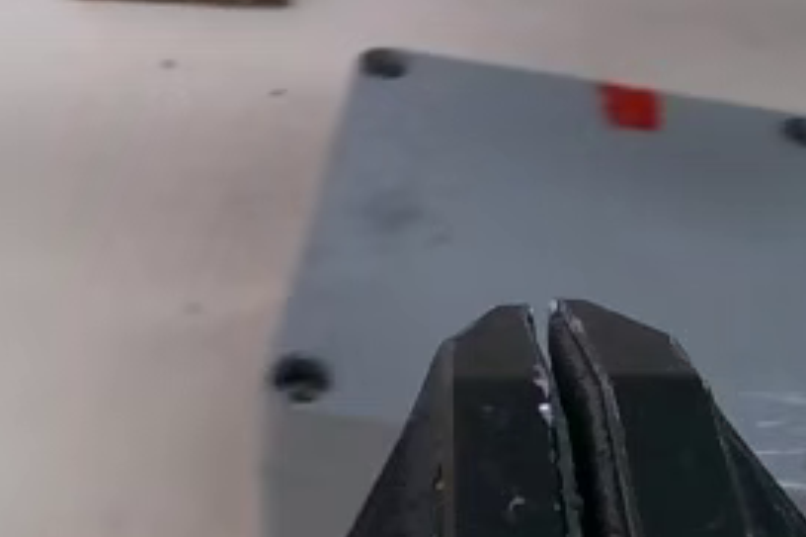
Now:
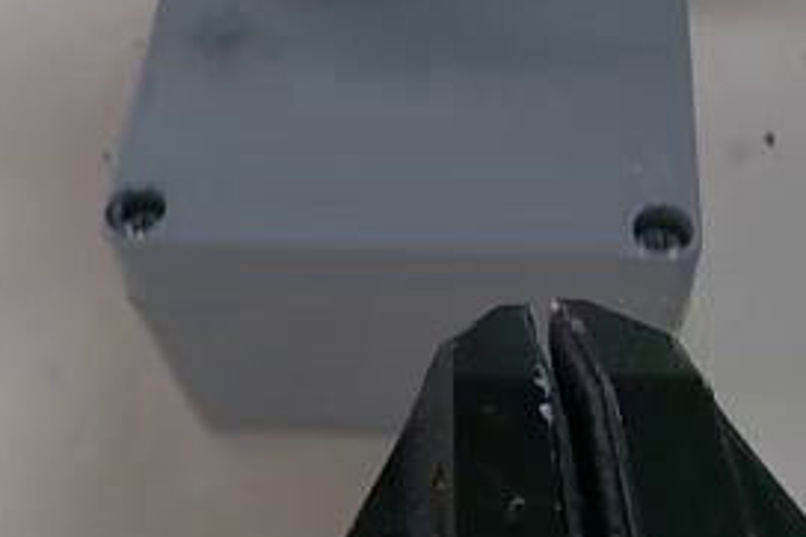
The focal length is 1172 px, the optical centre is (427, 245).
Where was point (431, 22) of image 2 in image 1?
[604, 227]
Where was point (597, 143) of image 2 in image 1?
[773, 374]
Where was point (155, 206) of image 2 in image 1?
[313, 373]
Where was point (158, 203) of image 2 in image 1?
[319, 373]
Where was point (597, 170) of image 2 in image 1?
[774, 401]
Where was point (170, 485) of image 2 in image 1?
out of view
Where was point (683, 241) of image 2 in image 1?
out of view
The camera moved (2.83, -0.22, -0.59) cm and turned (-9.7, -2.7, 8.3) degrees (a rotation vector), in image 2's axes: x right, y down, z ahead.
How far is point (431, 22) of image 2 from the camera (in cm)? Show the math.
Match in image 1: (604, 227)
Lens distortion: small
With the camera's turn undone = (604, 227) rotated by (9.7, 2.7, -8.3) degrees = (646, -5)
Parallax in x = 646 - 431 = 215 px
Pixels from centre = 646 - 427 = 219 px
Depth = (focal length · move right - pixels from centre · move ahead) / parallax = (1172 · 2.83 - 219 · (-0.59)) / 215 = (3316.76 - (-129.21)) / 215 = 3445.97 / 215 = 16.0 cm
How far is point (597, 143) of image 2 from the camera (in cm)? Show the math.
Match in image 1: (773, 374)
Lens distortion: small
With the camera's turn undone = (773, 374) rotated by (9.7, 2.7, -8.3) degrees = (834, 120)
Parallax in x = 834 - 597 = 237 px
Pixels from centre = 834 - 427 = 407 px
Depth = (focal length · move right - pixels from centre · move ahead) / parallax = (1172 · 2.83 - 407 · (-0.59)) / 237 = (3316.76 - (-240.13)) / 237 = 3556.89 / 237 = 15.0 cm
